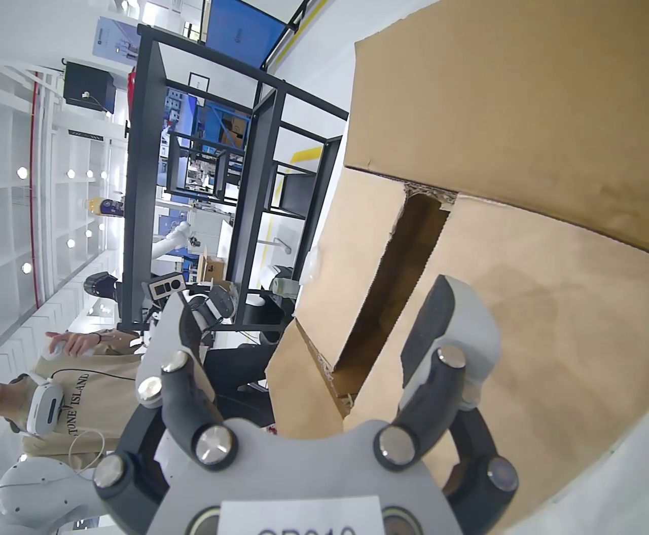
The camera depth at the spot at pixel [360, 225] is 25.8 centimetres.
The camera depth at the spot at pixel [488, 181] is 14.1 centimetres.
The camera depth at the spot at pixel [280, 30] is 260.2 centimetres.
The camera depth at the spot at pixel [452, 66] is 15.0 centimetres.
